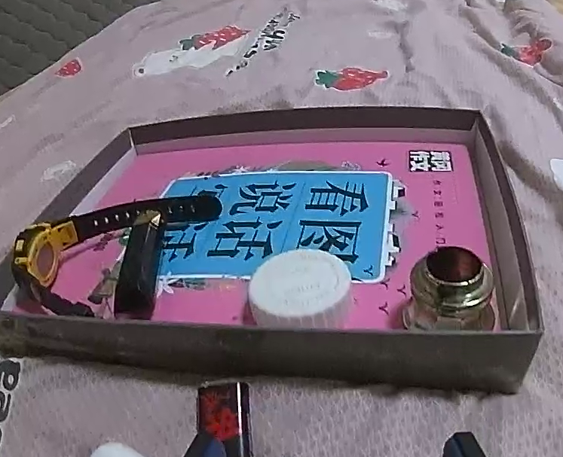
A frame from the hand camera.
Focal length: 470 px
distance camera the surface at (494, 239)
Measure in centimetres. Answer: Roughly 24.1 cm.
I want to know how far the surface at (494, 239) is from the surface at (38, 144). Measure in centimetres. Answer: Roughly 47.3 cm.
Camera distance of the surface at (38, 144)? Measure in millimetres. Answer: Roughly 474 mm.
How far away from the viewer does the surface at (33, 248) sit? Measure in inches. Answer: Roughly 10.1 in.
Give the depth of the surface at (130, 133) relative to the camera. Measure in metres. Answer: Roughly 0.404 m.
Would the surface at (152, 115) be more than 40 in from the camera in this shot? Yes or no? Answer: No.
